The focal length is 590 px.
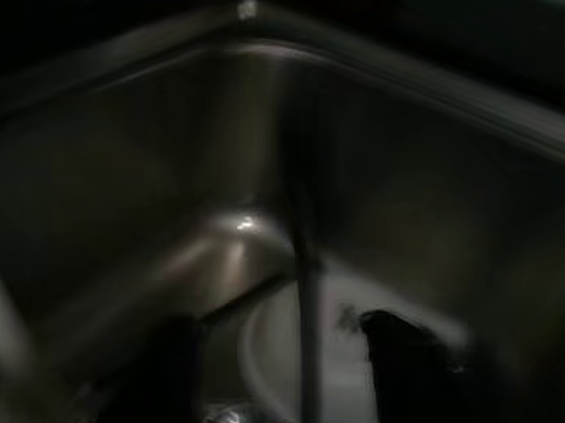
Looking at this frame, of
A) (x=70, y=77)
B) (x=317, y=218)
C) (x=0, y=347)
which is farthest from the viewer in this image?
(x=317, y=218)

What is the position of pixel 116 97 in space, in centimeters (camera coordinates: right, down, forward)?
(-11.2, -7.6, 39.1)

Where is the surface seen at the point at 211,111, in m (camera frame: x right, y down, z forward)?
(-0.057, -0.080, 0.473)

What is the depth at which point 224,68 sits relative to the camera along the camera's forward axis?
465 millimetres

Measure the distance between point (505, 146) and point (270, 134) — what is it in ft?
0.604

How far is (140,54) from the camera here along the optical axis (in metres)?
0.407

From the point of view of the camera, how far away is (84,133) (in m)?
0.377

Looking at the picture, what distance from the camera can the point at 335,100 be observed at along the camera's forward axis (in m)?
0.488

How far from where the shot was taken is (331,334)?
456 millimetres

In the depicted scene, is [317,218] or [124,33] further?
[317,218]

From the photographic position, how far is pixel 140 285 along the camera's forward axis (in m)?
0.479

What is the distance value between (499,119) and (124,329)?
32.8 cm

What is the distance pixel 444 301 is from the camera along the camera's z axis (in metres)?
0.514

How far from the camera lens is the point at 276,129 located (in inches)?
19.83

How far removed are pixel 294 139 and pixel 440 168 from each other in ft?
0.406

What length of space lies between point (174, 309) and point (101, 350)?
0.235ft

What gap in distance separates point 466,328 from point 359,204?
141 millimetres

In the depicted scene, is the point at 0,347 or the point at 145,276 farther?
the point at 145,276

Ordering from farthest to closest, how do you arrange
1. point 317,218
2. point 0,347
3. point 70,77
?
point 317,218
point 70,77
point 0,347

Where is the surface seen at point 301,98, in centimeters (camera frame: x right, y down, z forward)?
(1.5, -9.3, 49.4)

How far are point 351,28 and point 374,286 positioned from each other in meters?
0.219

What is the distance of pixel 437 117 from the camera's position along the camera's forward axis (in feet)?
1.512
